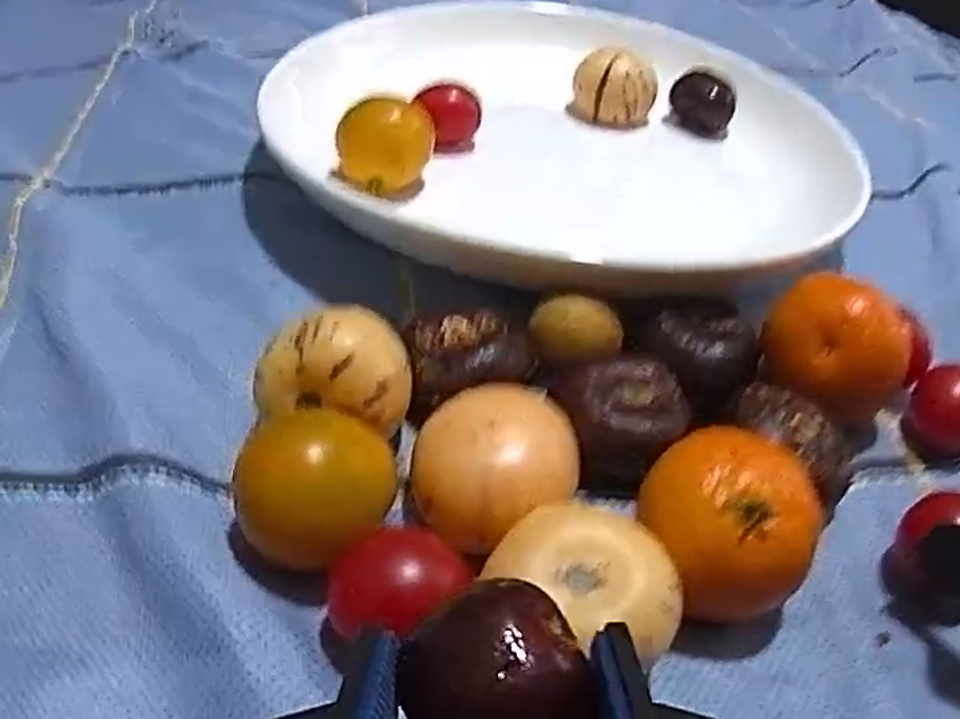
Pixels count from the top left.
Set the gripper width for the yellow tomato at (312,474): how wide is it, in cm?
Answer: About 3.8 cm.
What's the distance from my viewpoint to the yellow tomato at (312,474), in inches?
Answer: Maybe 7.1 in.
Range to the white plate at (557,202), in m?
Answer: Somewhere near 0.313 m.
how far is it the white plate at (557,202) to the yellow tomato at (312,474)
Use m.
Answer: Estimated: 0.181 m.
